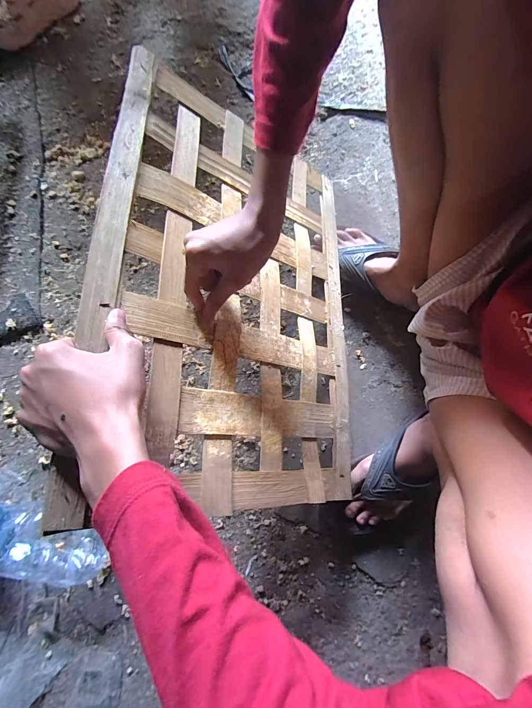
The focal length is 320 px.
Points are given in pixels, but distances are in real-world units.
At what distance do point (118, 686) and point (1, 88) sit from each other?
1.096m

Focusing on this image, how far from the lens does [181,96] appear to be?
42.3 centimetres

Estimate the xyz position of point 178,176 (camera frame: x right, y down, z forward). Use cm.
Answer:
(-10.5, -21.3, 38.3)

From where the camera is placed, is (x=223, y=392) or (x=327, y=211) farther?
(x=327, y=211)

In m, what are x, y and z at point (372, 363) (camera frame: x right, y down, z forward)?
(0.184, 0.016, 0.554)

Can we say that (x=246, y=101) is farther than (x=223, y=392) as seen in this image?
Yes

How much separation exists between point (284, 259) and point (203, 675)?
0.434 meters

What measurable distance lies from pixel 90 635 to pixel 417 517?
50.1cm

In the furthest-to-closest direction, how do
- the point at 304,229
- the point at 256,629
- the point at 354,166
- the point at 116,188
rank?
the point at 354,166 → the point at 304,229 → the point at 116,188 → the point at 256,629

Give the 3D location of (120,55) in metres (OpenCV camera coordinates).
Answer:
(-0.326, -0.670, 0.715)

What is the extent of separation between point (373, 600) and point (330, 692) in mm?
414

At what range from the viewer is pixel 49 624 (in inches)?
17.88

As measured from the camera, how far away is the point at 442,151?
0.284 m

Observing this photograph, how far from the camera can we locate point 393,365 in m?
0.558

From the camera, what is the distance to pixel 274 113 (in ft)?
0.852

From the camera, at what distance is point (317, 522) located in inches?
19.41

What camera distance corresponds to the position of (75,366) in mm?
229

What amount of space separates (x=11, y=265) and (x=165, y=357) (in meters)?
0.491

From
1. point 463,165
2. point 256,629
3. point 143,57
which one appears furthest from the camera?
point 143,57

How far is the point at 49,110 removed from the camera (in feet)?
2.209

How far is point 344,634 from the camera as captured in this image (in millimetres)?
471

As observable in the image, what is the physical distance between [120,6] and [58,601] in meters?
1.197

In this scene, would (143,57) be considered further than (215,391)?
Yes
